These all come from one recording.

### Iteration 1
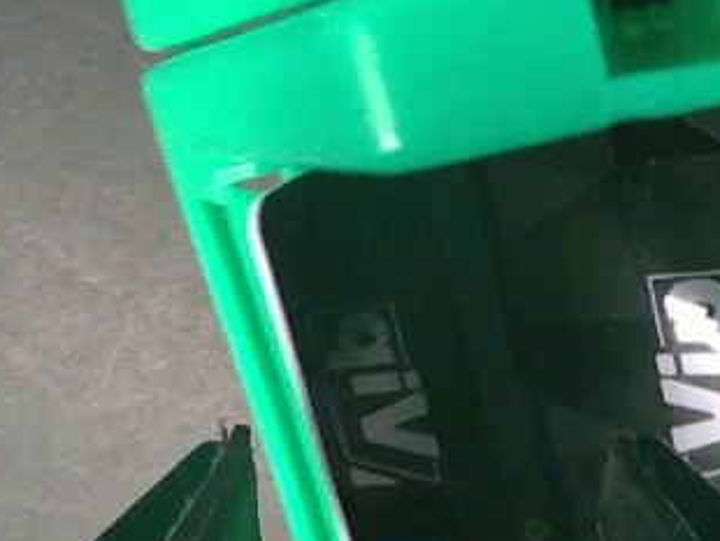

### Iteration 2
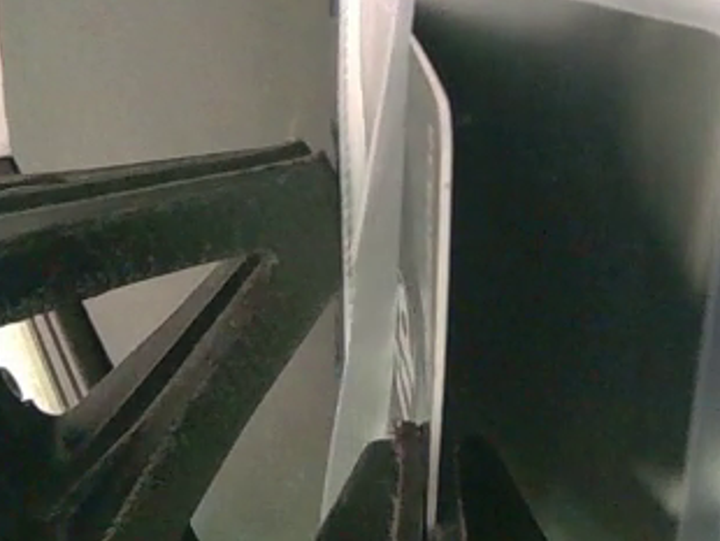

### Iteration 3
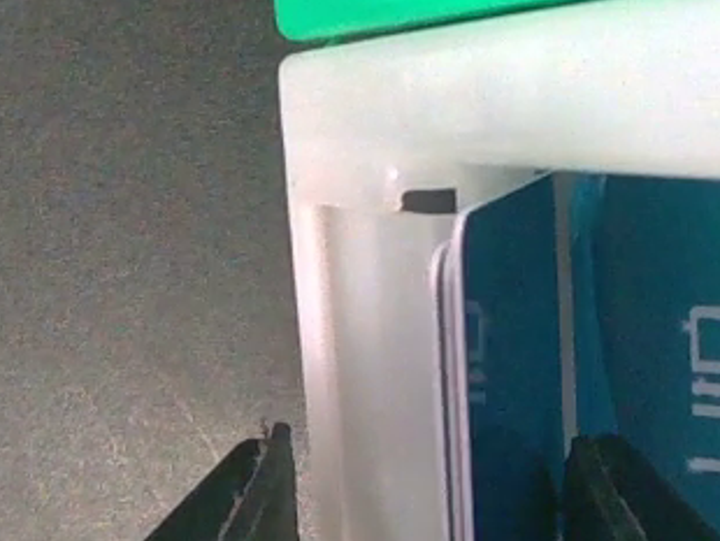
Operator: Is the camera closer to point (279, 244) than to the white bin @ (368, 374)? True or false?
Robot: false
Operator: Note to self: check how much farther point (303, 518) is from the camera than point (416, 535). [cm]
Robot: 5.2
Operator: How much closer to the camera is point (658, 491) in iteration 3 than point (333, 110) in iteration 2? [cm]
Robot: 6.2
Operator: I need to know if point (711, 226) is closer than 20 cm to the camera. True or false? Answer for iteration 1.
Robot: true
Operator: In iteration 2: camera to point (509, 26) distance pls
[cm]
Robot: 9.3
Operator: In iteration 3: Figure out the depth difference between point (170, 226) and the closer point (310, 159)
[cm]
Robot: 4.4
